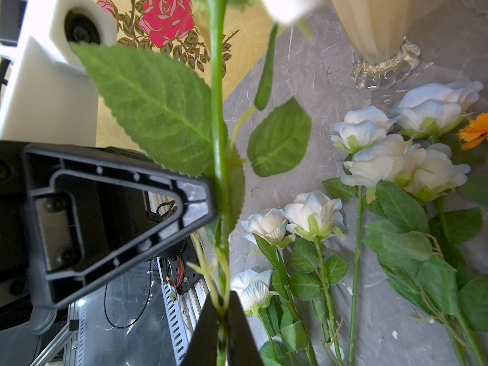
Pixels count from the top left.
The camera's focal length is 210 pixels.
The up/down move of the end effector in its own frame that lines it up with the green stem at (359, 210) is 72 millimeters down.
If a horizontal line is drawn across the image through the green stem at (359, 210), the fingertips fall below it.
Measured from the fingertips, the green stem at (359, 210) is 278 millimeters away.
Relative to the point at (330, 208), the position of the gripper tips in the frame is lower.
